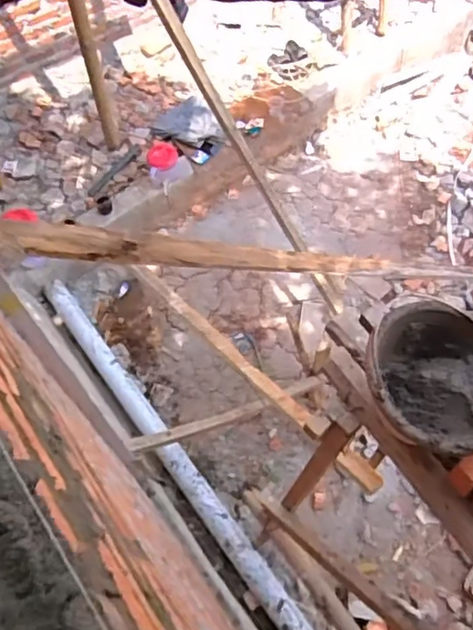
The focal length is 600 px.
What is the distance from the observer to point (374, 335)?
998 millimetres

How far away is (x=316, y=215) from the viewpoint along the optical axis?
287.2 cm

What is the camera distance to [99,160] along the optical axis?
9.237 ft

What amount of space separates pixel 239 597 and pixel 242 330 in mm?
962

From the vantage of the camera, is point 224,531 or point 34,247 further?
point 224,531

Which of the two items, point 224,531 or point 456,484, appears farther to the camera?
point 224,531

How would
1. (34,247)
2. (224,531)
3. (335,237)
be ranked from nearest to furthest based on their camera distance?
(34,247), (224,531), (335,237)

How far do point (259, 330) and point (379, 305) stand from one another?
547 mm

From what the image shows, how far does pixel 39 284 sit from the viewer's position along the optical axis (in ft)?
8.71

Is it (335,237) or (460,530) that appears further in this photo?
(335,237)

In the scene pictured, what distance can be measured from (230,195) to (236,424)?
1072 millimetres

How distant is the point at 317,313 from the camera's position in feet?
8.86

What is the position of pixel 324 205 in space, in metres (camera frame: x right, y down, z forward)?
(0.445, -0.554, 2.898)

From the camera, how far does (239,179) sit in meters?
2.87

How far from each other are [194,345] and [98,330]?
411 mm

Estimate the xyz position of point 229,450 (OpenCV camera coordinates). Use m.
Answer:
(-0.011, 0.508, 2.522)

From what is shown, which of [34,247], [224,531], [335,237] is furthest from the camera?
[335,237]

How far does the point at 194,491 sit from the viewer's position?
238.1 cm

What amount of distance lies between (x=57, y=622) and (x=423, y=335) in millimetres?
855

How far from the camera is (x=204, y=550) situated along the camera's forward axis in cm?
236.6

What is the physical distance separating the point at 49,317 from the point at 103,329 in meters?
0.23

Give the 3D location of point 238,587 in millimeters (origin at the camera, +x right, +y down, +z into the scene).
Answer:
(26, 914, 2297)

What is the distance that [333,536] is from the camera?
2.42 meters
